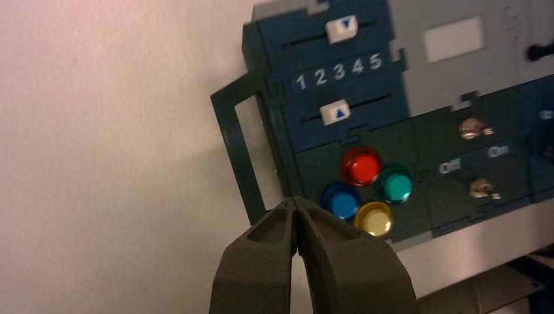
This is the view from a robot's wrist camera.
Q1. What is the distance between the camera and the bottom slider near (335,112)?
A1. 20.2 centimetres.

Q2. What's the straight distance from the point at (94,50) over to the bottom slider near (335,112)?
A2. 24.0 centimetres.

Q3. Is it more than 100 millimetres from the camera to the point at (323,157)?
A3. Yes.

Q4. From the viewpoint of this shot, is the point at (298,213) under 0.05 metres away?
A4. No.

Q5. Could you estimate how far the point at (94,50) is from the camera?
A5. 27.2 centimetres.

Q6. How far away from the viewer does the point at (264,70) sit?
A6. 20.7 centimetres.

